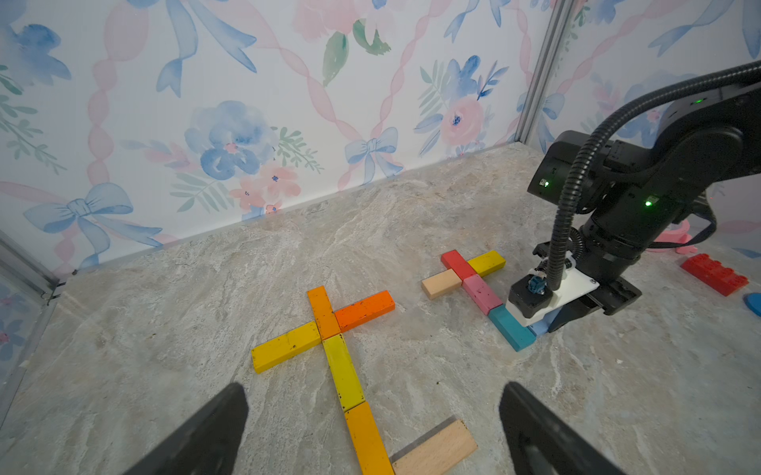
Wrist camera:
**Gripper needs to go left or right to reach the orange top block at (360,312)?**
Left

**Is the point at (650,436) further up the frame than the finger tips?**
No

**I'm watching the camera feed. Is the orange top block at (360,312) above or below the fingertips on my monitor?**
Above

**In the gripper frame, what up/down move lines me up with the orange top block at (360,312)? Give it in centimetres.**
18.0 centimetres down

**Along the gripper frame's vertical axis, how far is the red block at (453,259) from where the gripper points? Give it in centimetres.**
15.0 centimetres down

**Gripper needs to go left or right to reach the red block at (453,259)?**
Right

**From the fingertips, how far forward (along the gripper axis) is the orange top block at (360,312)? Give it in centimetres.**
24.5 centimetres

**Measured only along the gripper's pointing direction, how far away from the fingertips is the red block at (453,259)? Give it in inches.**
13.3 inches

